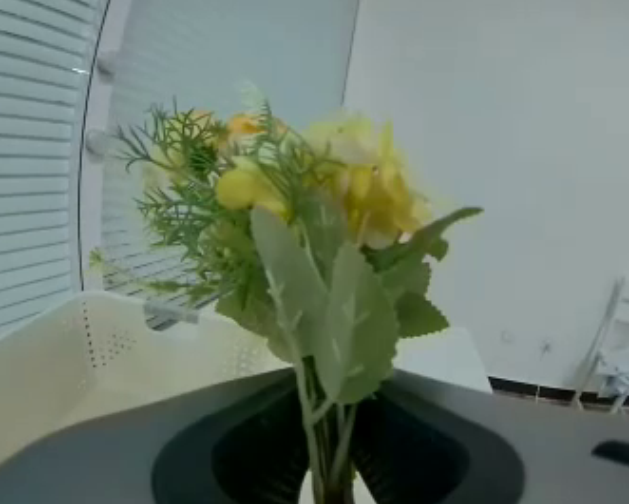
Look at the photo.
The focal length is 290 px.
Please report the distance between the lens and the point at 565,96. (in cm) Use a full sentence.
From where the picture was taken, the point at 565,96 is about 102.7 cm away.
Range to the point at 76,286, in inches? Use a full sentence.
Along the camera's viewing axis, the point at 76,286 is 13.4 in out.
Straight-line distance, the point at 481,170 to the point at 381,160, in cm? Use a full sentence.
The estimated distance from the point at 381,160 to the point at 481,170 is 142.2 cm.
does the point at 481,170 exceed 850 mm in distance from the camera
Yes
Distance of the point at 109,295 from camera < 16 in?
Yes
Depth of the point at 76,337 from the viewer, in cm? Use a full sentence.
The distance between the lens and the point at 76,337 is 29.0 cm.
